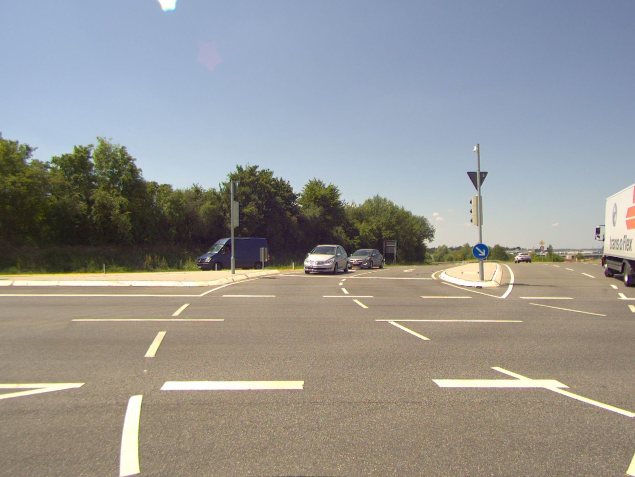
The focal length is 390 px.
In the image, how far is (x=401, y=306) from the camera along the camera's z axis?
9236mm

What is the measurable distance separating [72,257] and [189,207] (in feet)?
33.9

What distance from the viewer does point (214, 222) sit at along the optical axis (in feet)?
126

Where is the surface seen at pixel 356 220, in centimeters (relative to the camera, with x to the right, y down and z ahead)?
(586, -257, 5922)

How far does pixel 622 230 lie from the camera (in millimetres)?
14655

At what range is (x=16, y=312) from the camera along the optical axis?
25.5 ft

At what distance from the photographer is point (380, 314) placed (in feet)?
27.4

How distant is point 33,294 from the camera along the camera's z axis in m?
10.4

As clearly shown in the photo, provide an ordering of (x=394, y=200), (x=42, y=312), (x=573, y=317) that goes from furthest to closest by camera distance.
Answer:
(x=394, y=200) > (x=573, y=317) > (x=42, y=312)

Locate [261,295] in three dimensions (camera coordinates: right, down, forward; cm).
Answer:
(-159, 152, 1093)

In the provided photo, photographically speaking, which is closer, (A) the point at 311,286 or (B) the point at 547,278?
(A) the point at 311,286

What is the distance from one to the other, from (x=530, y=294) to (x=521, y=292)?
446 millimetres

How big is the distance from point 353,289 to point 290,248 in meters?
35.6

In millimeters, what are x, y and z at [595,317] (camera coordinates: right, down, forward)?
(5774, 1589, 8346)

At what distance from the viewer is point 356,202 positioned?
63386 millimetres

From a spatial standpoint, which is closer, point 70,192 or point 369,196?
point 70,192

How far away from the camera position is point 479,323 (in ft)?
25.4

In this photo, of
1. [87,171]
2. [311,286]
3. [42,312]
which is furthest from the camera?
[87,171]

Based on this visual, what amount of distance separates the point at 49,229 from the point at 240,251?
49.6 feet

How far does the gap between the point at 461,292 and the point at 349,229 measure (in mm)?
46266

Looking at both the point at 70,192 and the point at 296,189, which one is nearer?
the point at 70,192

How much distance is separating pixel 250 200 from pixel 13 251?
20696 mm

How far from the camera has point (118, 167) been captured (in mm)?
33058
